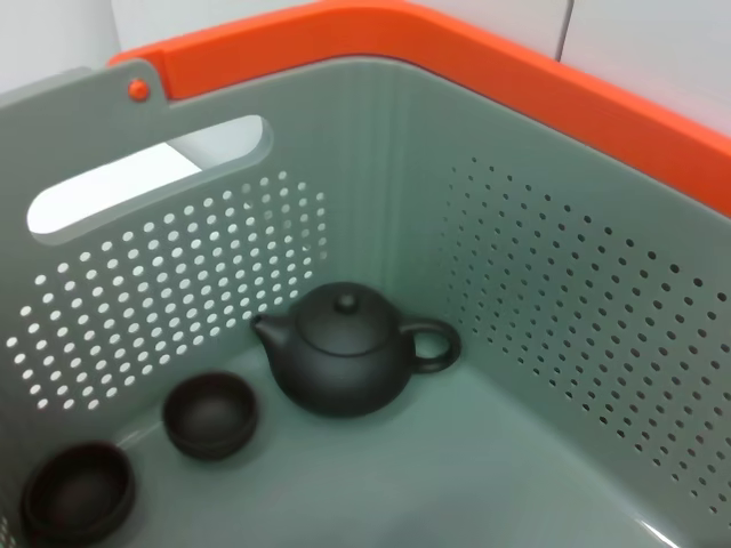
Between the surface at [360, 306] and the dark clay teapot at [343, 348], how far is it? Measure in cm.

2.8

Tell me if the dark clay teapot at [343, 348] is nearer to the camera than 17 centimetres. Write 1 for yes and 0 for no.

0

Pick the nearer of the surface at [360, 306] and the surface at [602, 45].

surface at [602, 45]

